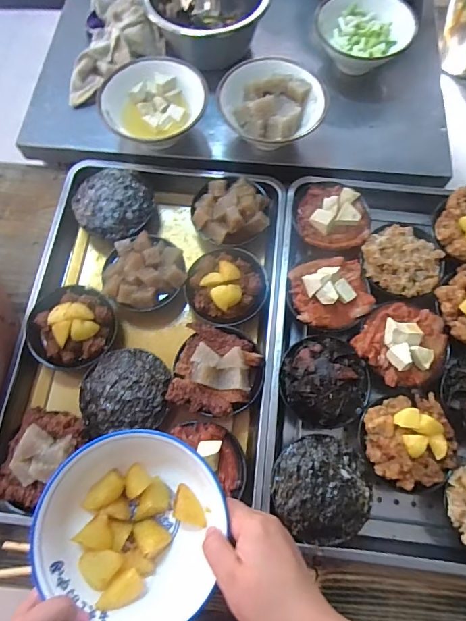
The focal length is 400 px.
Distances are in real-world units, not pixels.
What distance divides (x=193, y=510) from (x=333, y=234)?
0.486 meters

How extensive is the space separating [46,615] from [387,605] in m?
0.471

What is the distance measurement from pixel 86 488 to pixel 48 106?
29.43 inches

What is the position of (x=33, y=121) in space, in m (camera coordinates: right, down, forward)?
(-0.394, -0.373, 0.792)

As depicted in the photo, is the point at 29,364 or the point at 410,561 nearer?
the point at 410,561

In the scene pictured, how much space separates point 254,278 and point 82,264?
12.35 inches

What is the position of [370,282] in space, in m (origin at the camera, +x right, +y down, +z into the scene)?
(0.225, -0.046, 0.656)

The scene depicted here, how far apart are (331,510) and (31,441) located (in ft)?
1.332

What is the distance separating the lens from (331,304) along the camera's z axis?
612mm

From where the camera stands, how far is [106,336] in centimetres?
62.9

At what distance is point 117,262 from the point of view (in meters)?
0.655

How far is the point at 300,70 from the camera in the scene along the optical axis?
0.698 meters

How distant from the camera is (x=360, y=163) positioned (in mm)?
722

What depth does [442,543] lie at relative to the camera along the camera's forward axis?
0.570m

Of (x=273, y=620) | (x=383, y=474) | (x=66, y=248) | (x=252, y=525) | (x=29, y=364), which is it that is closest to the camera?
(x=273, y=620)

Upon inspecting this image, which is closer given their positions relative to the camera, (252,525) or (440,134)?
(252,525)

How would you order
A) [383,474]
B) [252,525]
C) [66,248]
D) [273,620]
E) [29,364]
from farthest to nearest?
[66,248] > [29,364] > [383,474] > [252,525] > [273,620]

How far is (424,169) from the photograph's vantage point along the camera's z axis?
0.711 metres

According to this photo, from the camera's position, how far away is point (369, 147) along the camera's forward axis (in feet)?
2.406

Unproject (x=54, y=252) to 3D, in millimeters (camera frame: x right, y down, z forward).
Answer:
(-307, -99, 689)

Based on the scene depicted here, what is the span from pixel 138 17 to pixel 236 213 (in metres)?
0.434

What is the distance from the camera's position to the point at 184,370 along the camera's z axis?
604 millimetres

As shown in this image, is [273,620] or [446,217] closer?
[273,620]
